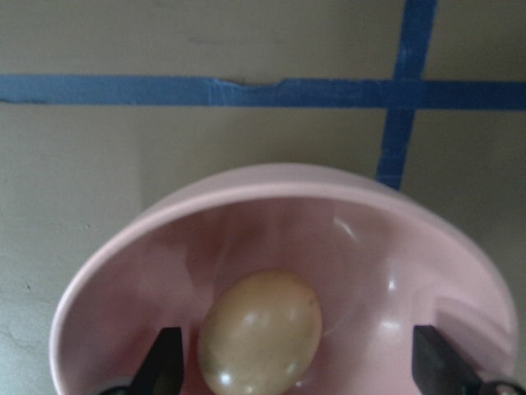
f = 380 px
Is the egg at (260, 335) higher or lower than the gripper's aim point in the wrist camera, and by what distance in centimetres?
up: 1.4
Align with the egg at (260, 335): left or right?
left
